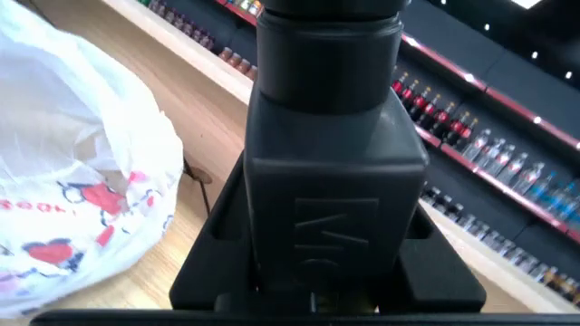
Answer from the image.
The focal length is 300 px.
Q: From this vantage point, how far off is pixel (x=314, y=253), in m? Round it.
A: 0.07
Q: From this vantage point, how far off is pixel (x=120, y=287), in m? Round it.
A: 0.25
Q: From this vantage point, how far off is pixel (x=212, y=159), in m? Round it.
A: 0.54
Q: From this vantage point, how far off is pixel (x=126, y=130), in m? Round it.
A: 0.35
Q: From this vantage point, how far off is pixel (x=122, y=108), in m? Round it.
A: 0.35
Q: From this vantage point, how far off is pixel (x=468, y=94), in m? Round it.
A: 1.80
